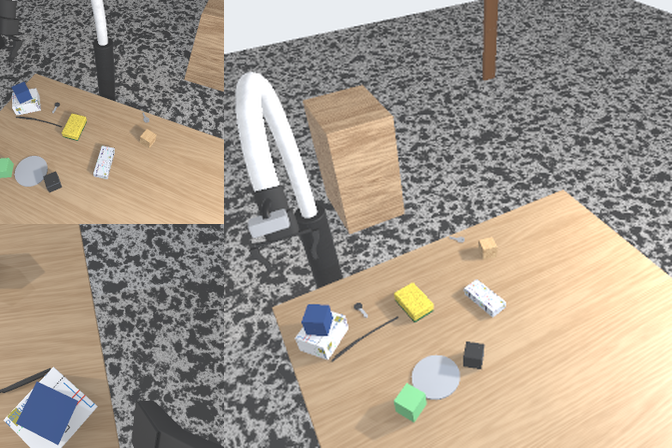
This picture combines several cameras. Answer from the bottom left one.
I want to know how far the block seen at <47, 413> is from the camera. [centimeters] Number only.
22.1
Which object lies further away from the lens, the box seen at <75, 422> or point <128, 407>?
point <128, 407>
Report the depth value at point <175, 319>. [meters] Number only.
1.462
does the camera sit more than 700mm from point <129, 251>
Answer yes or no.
Yes
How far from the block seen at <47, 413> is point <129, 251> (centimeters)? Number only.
148.2
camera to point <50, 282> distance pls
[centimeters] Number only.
37.6
